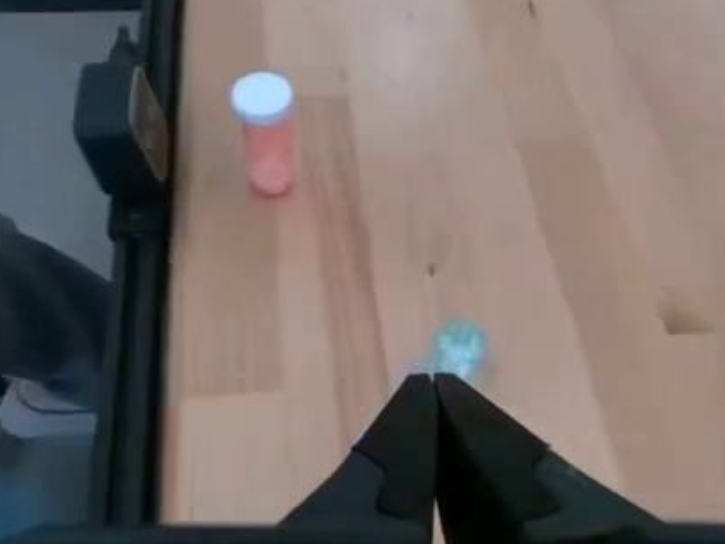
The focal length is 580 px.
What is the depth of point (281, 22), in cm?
37.6
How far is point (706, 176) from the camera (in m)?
0.34
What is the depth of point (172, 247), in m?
0.29
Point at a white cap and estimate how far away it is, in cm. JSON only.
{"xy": [264, 92], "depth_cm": 25.9}
